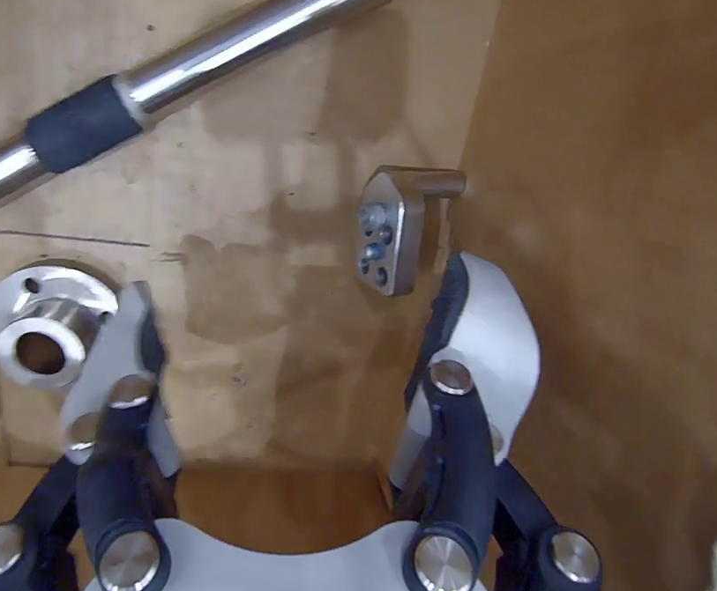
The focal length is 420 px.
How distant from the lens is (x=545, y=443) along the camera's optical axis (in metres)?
0.116

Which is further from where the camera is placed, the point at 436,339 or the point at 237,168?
the point at 237,168

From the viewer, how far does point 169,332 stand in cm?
16.3

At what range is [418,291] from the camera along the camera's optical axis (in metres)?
0.183

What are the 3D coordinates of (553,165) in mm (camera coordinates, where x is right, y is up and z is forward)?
(54, 36, 120)

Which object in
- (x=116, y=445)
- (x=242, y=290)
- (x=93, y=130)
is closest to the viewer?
(x=116, y=445)

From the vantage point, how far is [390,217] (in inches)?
5.70

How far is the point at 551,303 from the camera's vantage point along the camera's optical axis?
0.119 meters

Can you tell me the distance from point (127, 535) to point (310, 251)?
0.120m

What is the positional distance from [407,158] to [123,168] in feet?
0.338

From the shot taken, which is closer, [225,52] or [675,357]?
[675,357]

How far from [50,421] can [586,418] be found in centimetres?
19.9

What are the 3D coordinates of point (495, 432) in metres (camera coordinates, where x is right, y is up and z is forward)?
(0.025, -0.027, 0.084)

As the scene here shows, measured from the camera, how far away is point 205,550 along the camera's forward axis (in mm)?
60

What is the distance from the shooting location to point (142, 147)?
0.442 feet

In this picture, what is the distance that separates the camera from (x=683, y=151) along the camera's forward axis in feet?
0.279

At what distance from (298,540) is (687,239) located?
0.571 ft

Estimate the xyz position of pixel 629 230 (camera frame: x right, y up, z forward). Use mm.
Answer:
(60, 14, 97)

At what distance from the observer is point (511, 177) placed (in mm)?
138

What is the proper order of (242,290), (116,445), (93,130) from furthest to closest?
(242,290)
(93,130)
(116,445)

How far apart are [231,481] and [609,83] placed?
20.6cm

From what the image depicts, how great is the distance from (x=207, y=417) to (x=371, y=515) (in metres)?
0.088

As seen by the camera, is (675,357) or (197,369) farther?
(197,369)
